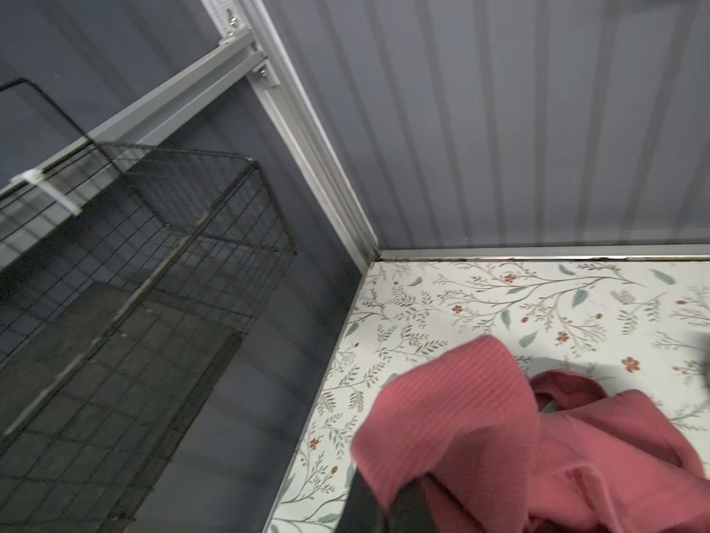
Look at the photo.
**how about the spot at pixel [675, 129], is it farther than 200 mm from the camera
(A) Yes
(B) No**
A

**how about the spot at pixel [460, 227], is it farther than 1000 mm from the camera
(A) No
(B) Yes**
A

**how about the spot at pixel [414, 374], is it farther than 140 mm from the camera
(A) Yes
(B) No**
B

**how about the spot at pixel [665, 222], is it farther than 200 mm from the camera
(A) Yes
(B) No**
A

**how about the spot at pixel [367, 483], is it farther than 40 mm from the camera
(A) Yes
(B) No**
A

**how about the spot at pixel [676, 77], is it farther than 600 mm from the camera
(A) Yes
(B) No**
B

